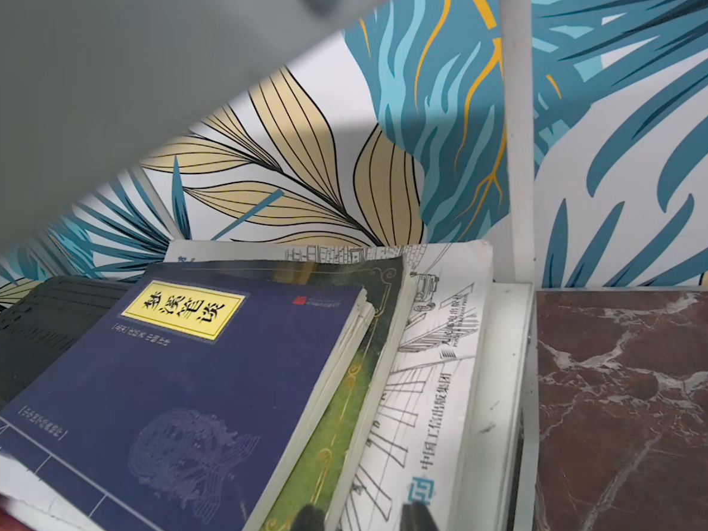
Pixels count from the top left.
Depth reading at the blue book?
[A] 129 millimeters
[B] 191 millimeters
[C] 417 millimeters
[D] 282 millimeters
[B] 191 millimeters
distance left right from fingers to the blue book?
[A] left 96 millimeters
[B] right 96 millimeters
[A] left 96 millimeters
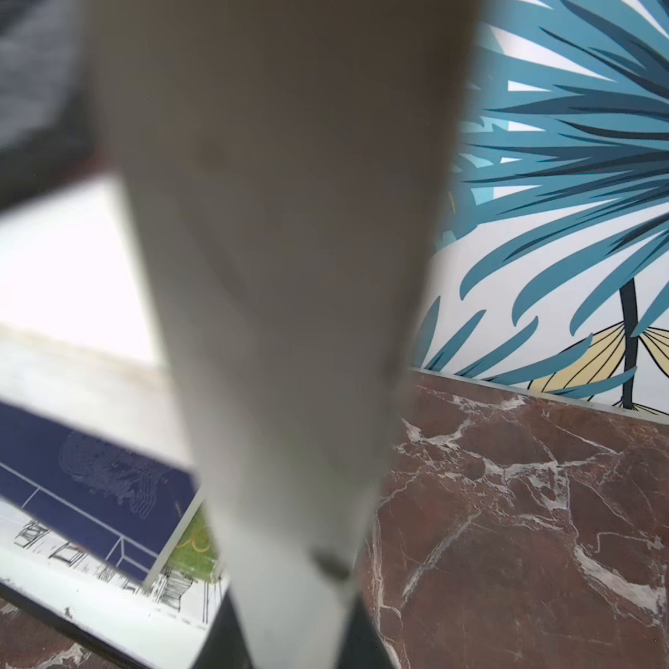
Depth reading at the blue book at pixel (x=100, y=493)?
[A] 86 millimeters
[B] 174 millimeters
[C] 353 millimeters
[B] 174 millimeters
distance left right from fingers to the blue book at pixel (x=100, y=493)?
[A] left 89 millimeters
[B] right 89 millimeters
[A] left 89 millimeters
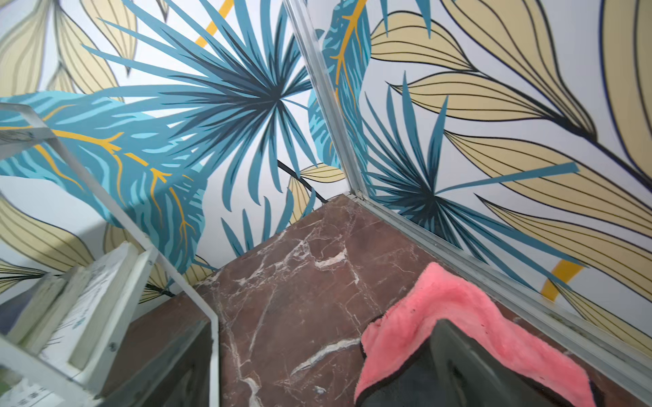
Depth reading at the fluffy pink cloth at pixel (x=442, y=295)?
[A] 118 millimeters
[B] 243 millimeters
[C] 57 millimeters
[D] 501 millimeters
[B] 243 millimeters
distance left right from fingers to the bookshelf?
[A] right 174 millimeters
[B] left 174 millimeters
[B] left 174 millimeters
